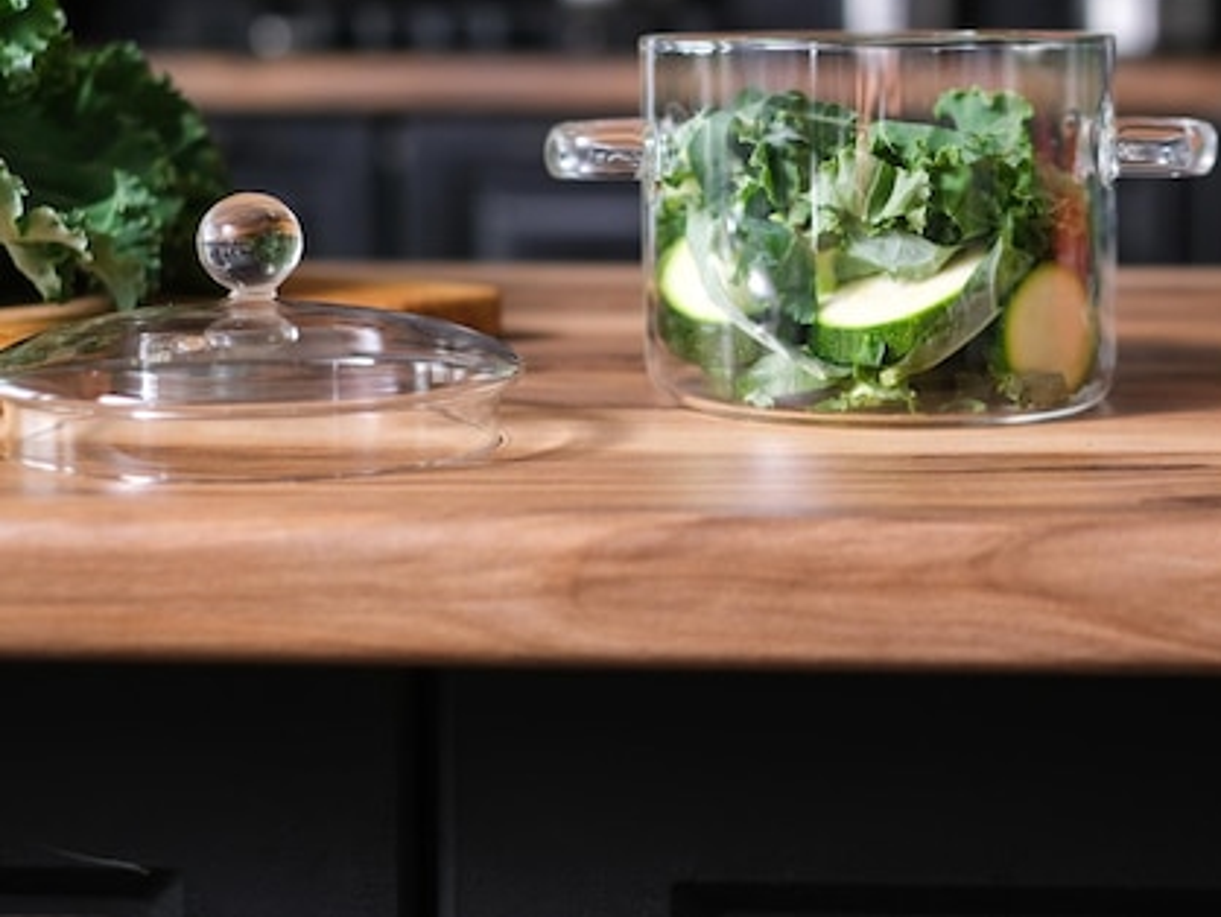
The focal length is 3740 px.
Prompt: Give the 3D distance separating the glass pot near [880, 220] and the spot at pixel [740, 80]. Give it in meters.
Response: Approximately 0.081 meters.

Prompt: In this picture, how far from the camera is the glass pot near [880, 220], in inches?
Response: Approximately 47.2 inches.

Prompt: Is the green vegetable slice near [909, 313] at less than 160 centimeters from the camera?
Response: Yes.

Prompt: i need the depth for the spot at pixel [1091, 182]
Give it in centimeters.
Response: Approximately 126.8 centimeters.

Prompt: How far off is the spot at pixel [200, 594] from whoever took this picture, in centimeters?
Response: Approximately 106.8 centimeters.

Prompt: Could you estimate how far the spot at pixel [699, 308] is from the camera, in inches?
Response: Approximately 49.4 inches.

